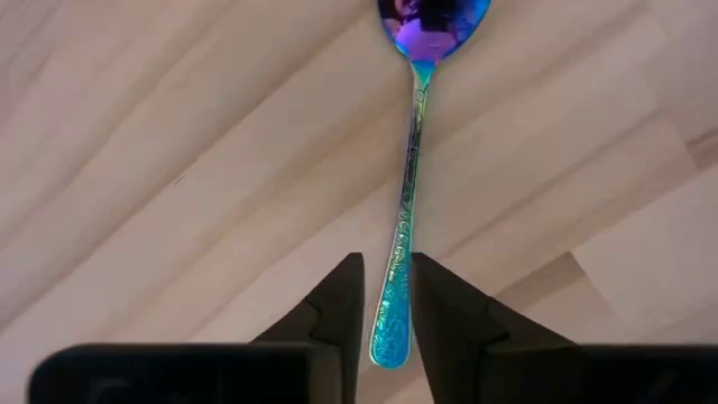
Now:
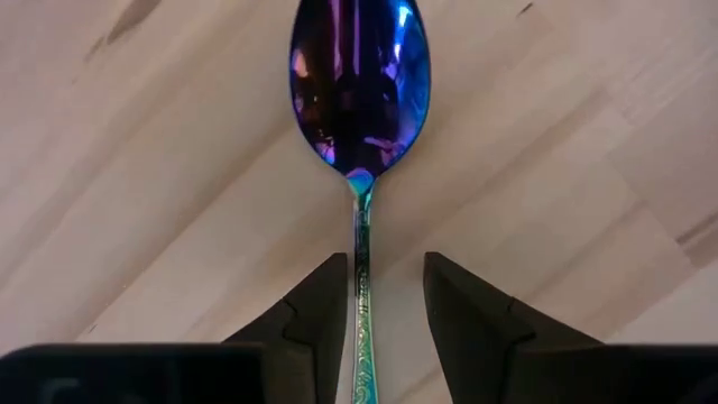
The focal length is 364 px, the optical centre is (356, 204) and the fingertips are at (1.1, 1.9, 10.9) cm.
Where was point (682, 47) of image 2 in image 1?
out of view
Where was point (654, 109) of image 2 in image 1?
[690, 20]
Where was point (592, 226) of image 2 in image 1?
[614, 126]
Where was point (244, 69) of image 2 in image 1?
out of view
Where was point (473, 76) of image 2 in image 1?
out of view
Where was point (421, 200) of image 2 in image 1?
[473, 87]
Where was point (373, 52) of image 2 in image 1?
out of view
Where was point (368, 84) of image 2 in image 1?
out of view
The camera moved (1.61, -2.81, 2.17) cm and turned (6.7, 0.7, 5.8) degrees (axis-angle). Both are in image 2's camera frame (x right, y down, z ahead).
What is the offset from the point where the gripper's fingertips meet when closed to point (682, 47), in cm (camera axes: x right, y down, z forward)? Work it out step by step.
In image 1: out of view, so can't triangulate
Depth ≈ 9.6 cm
Right of the camera = (x − centre x) × depth ÷ focal length = (682 − 356) × 9.6 ÷ 364 = 8.6 cm
Down from the camera = (y − centre y) × depth ÷ focal length = (47 − 204) × 9.6 ÷ 364 = -4.1 cm
From the fingertips = (right, down, depth) − fingertips = (8.6, -4.1, 9.6) − (1.1, 1.9, 10.9) = (7.5, -6.0, -1.3) cm
Between the fingers? no
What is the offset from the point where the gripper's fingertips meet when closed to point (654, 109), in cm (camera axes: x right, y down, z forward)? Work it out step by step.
In image 1: (690, 20)
Lens distortion: small
Without the rotation = (690, 20) rotated by (-6.7, -0.7, -5.8) degrees = (647, 42)
Shift in y = 42 − 109 = -67 px
Pixels from centre = 42 − 204 = -162 px
Depth = (focal length × move down − pixels from centre × move ahead) ÷ shift = (364 × (-2.81) − (-162) × 2.17) ÷ (-67) = (-1022.84 − (-351.54)) ÷ (-67) = -671.3 ÷ (-67) = 10.0 cm
Right of the camera = (x − centre x) × depth ÷ focal length = (654 − 356) × 10.0 ÷ 364 = 8.2 cm
Down from the camera = (y − centre y) × depth ÷ focal length = (109 − 204) × 10.0 ÷ 364 = -2.6 cm
From the fingertips = (right, down, depth) − fingertips = (8.2, -2.6, 10.0) − (1.1, 1.9, 10.9) = (7.1, -4.5, -0.9) cm
Between the fingers? no
